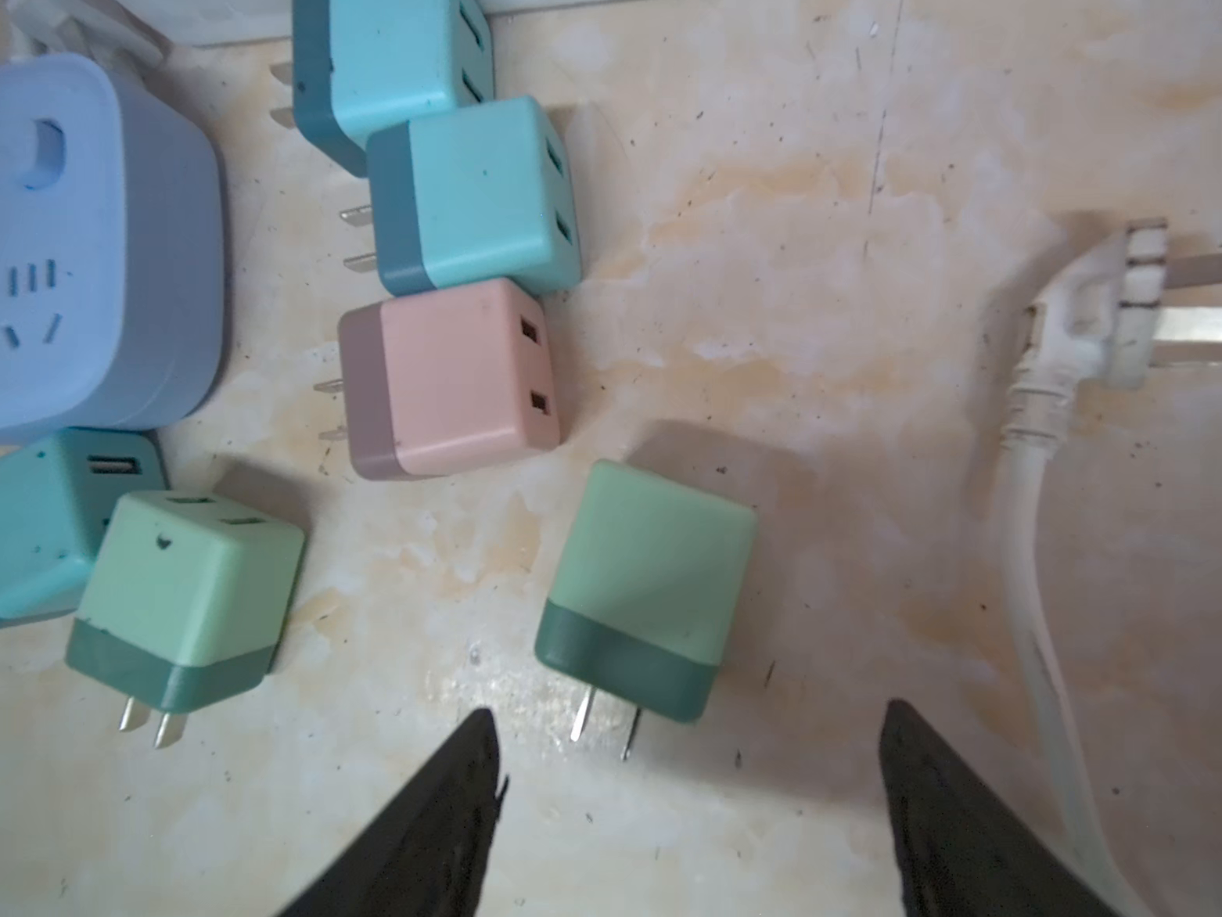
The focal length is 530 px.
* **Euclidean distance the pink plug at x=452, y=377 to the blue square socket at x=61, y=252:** 11.6 cm
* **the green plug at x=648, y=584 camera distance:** 11.5 cm
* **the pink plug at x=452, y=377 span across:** 5.0 cm
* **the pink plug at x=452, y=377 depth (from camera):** 12.6 cm
